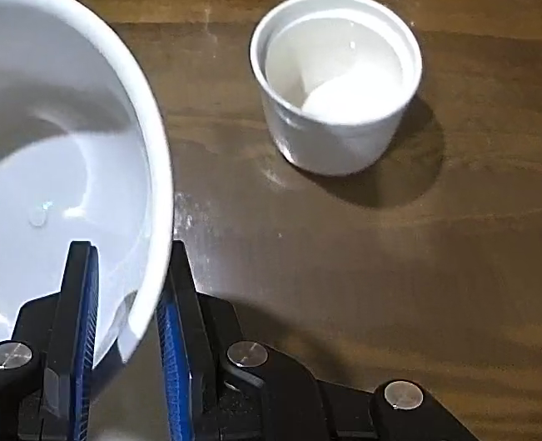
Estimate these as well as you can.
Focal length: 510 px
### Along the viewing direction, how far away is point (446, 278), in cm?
Its depth is about 25.7 cm.

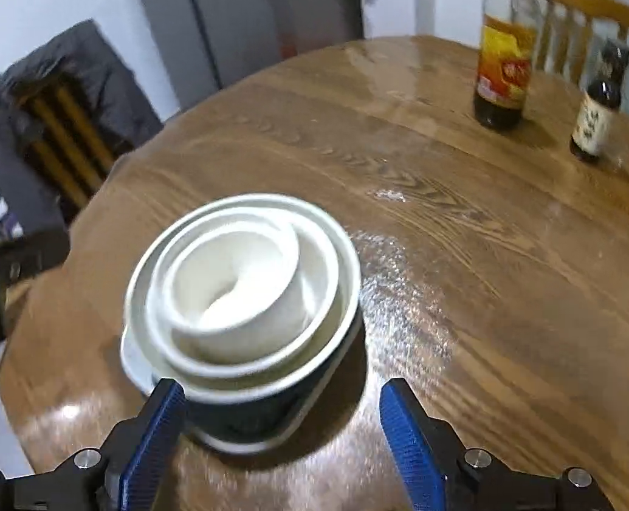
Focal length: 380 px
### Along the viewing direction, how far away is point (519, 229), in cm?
Its depth is about 30.4 cm.

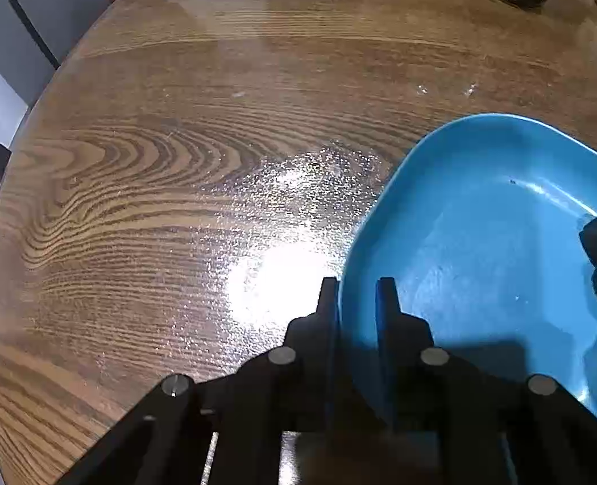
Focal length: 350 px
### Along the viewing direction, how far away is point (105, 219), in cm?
Its depth is about 16.0 cm.

